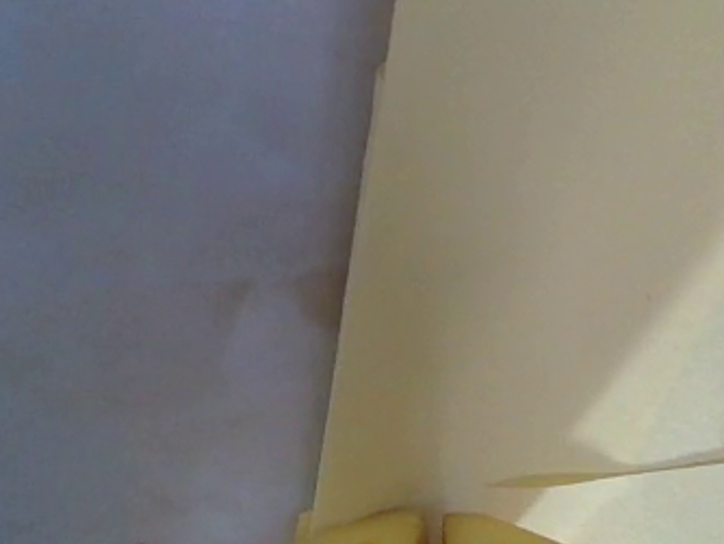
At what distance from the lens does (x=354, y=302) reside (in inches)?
3.22

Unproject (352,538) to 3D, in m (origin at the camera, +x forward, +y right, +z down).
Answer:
(0.083, -0.001, 0.026)

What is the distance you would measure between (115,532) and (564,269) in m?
0.05

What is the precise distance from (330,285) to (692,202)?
0.04 meters

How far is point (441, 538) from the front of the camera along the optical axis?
0.09 m

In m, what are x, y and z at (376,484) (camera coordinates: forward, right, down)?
(0.088, 0.002, 0.022)

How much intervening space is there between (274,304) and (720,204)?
2.02 inches

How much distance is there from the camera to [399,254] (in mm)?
81

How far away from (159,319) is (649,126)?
0.05 meters

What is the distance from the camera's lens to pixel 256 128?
0.07 metres

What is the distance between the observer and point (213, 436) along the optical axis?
0.08 metres

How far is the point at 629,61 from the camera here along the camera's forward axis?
8.2 cm

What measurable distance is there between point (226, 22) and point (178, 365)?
0.098 ft

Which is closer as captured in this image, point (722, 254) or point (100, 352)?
point (100, 352)

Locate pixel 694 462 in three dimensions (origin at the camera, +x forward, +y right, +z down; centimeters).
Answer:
(10.6, 4.2, 2.4)

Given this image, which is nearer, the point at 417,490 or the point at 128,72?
the point at 128,72

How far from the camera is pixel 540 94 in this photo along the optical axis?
0.08 metres

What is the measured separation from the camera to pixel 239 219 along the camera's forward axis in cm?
7.5

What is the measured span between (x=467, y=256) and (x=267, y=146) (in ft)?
0.07

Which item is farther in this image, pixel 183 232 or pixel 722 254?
pixel 722 254

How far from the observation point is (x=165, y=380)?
7.7cm
